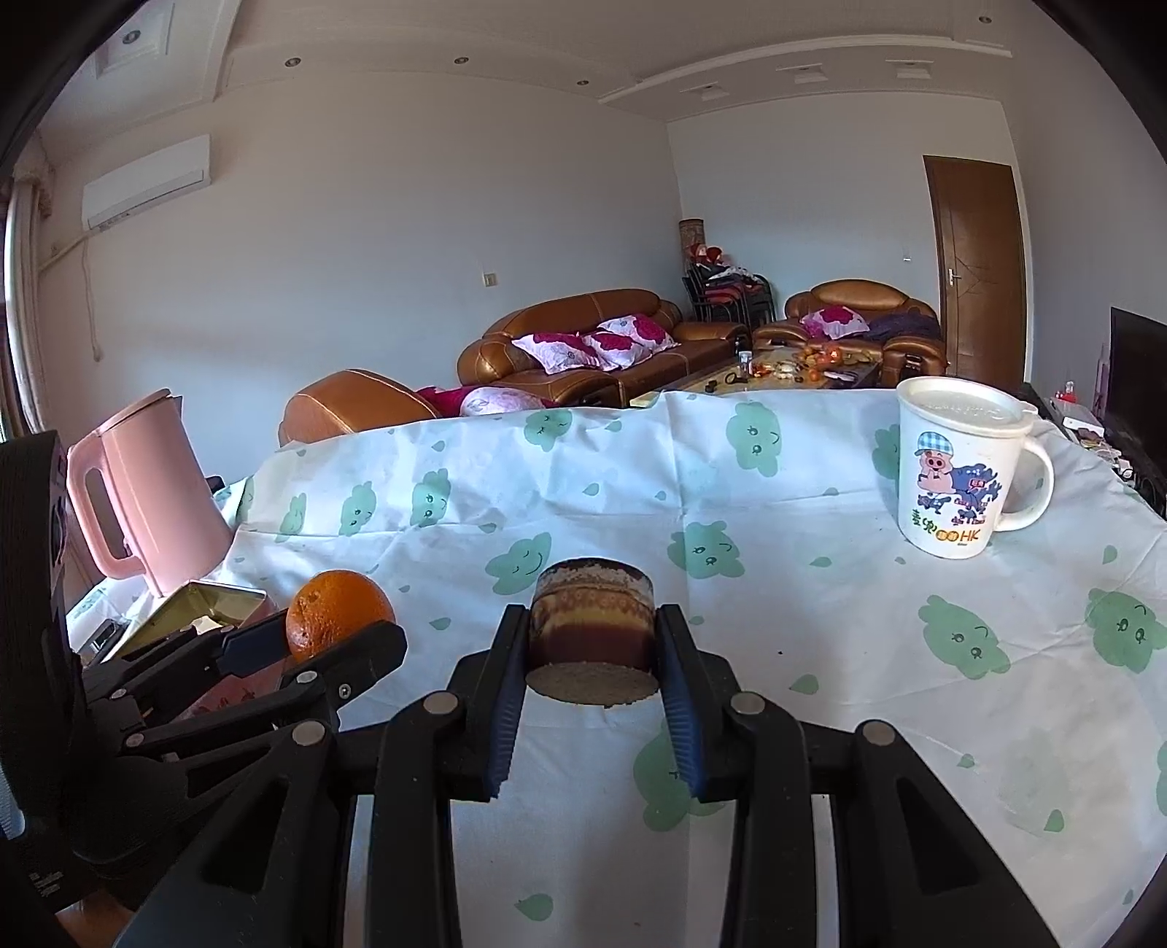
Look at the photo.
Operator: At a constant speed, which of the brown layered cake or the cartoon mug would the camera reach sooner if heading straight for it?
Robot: The brown layered cake
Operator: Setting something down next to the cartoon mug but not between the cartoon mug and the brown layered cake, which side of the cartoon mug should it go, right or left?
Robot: Right
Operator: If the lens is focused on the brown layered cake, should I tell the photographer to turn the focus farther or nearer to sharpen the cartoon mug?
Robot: Farther
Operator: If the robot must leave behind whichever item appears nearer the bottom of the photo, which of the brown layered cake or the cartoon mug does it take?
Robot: The cartoon mug
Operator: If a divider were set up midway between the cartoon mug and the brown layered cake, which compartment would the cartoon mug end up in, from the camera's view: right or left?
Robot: Right
